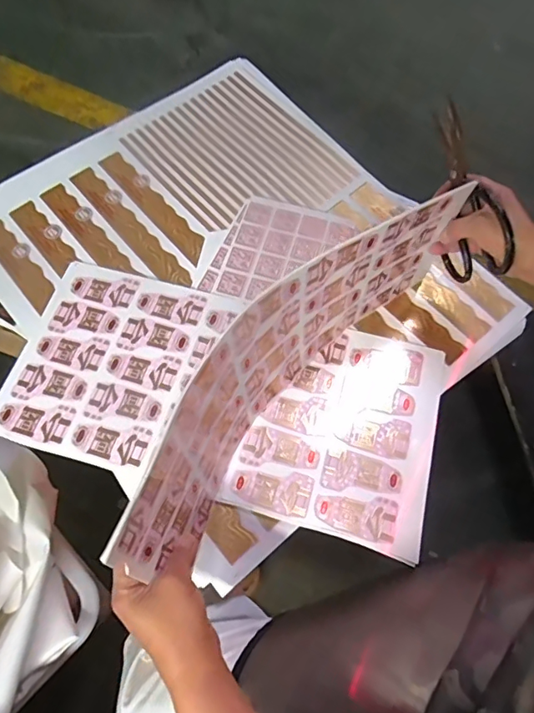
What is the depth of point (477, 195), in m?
0.52
